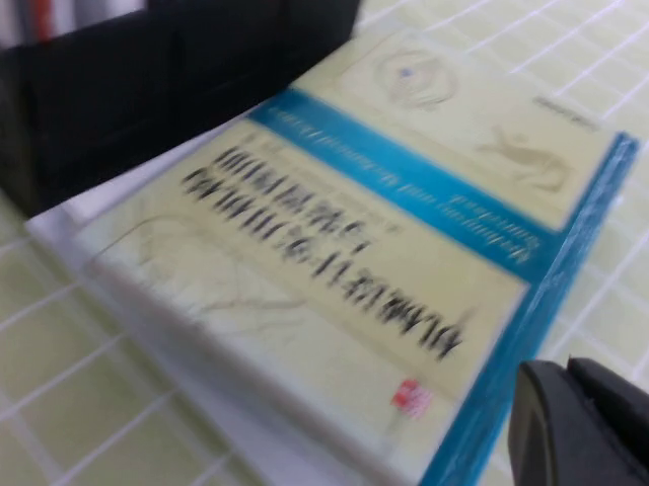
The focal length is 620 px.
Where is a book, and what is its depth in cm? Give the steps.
Pixel: (372, 245)
Endpoints: (190, 156), (545, 330)
Apparent size = √((545 − 190)² + (330 − 156)²) = 395 px
True size ≈ 18.9 cm
Distance from the camera = focal length × true size ÷ apparent size = 620 × 18.9 ÷ 395 = 29.7 cm
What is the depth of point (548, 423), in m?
0.091
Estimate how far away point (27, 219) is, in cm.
34.3
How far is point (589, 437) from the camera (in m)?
0.085
